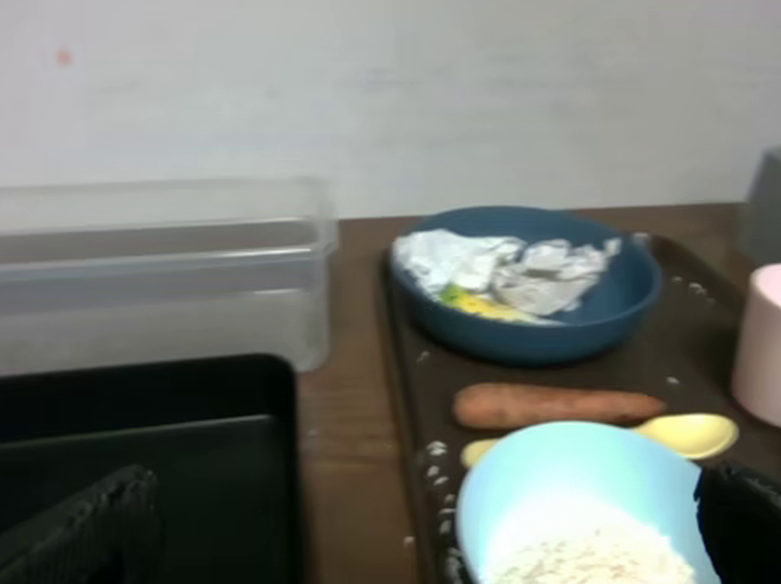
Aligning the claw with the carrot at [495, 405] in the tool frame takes 40 millimetres to the right and 133 millimetres down.
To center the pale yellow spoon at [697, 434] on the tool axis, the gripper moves 158 millimetres to the right and 148 millimetres down.
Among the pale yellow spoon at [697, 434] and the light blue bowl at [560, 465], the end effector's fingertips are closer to the light blue bowl.
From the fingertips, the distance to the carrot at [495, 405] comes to 241 millimetres.
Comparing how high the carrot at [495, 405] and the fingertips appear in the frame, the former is higher.
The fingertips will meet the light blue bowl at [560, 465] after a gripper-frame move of 66 millimetres to the right, 128 millimetres down and 143 millimetres forward.
